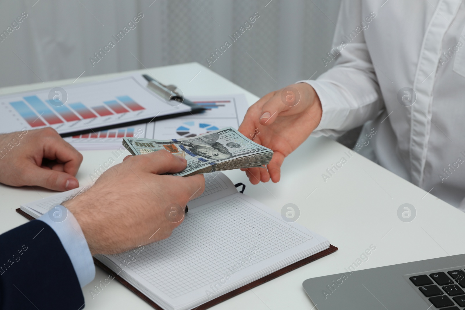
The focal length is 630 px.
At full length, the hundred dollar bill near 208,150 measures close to 14.0 centimeters.
